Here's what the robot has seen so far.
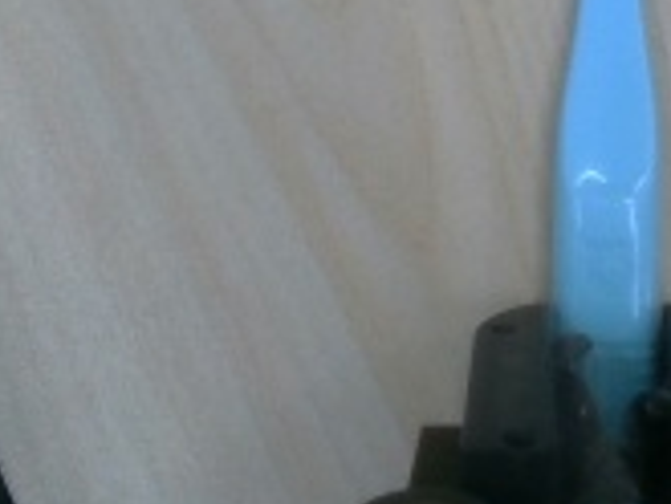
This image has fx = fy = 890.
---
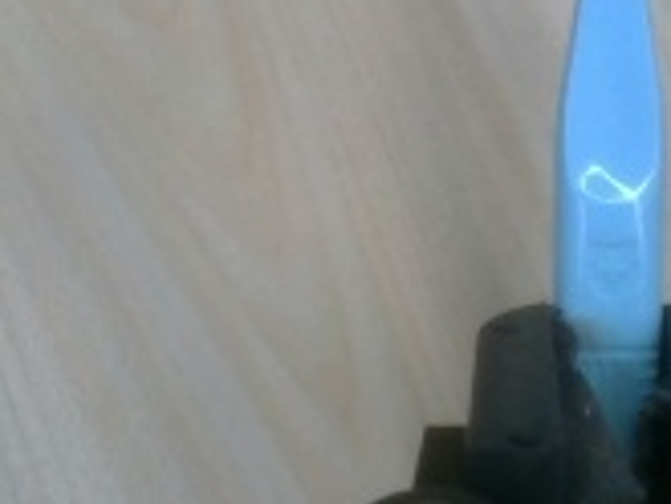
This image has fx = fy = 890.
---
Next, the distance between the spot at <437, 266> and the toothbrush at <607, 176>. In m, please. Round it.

0.06 meters

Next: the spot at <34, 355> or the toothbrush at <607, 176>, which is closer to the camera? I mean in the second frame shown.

the toothbrush at <607, 176>

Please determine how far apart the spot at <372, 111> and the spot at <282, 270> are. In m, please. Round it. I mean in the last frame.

0.03 meters

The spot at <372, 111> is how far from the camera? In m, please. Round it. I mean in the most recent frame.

0.16 meters

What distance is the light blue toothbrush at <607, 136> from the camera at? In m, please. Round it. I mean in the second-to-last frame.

0.10 meters

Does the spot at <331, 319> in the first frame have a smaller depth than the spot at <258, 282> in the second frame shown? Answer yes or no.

yes

